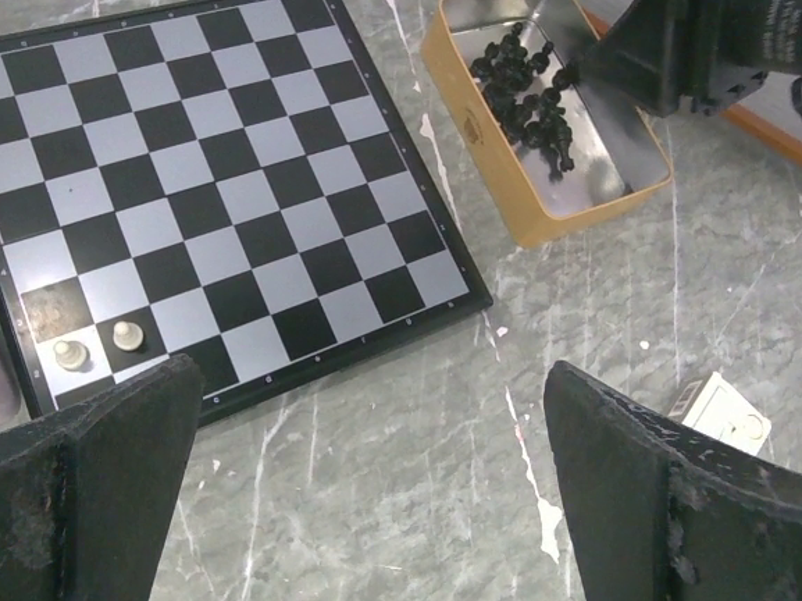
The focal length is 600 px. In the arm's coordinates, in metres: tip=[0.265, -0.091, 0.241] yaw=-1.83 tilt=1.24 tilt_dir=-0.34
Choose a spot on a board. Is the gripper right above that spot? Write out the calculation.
Board: pixel (198, 191)
Spot straight below the gripper: (295, 452)
Gap right in the image ≈ -0.074 m
Gap up in the image ≈ 0.157 m
Image right, in the arm's axes = (cos(yaw), sin(yaw)) = (cos(-1.83), sin(-1.83)) = (-0.256, -0.967)
Image up, in the arm's axes = (-sin(yaw), cos(yaw)) = (0.967, -0.256)
Move = gap right · image right + gap up · image up = -0.074 · (-0.256, -0.967) + 0.157 · (0.967, -0.256) = (0.171, 0.031) m
Goal = tip + move = (0.265, -0.091) + (0.171, 0.031) = (0.436, -0.060) m
Length of the move = √(0.171² + 0.031²) = 0.174 m
Lined up (within 0.02 m)? 0.174 ≥ 0.02, so no
